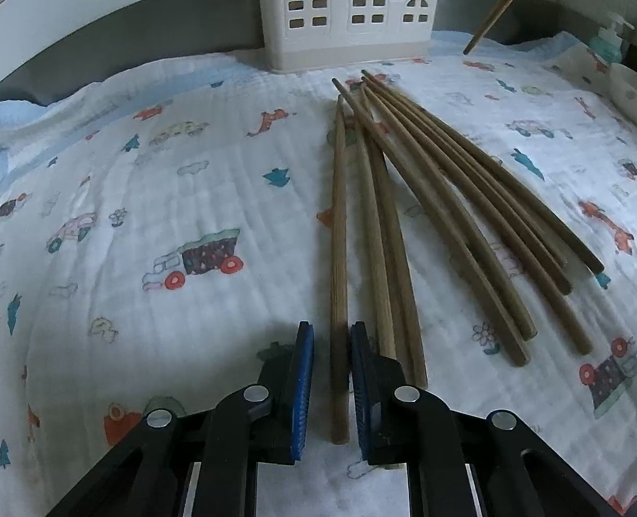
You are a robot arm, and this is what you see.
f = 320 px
sensor-to-printed cloth at [135, 240] distance:
162 mm
depth diff the surface at [121, 118] - the surface at [402, 173]:
81 mm
range the surface at [323, 165] to the printed cloth at [135, 240]:
121 mm
distance from the surface at [121, 118] to the white utensil caddy at [346, 3]:
250 mm
